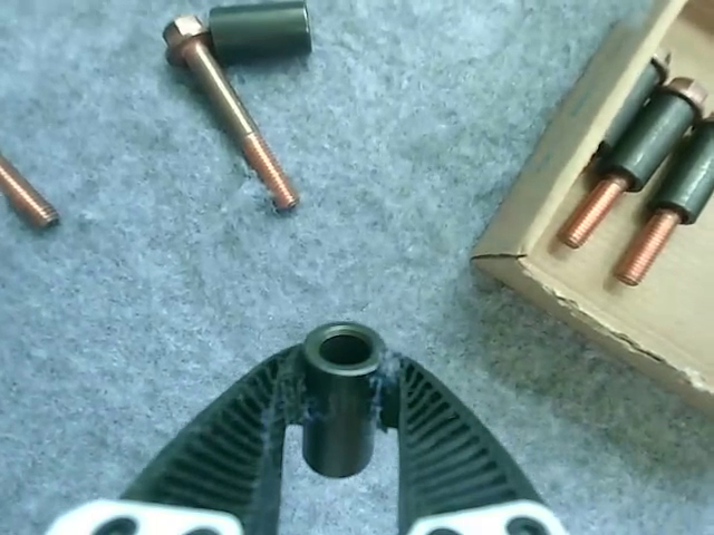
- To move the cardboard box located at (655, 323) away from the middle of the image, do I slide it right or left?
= right
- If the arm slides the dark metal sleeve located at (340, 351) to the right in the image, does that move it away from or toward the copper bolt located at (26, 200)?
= away from
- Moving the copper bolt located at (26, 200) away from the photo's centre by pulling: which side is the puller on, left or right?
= left
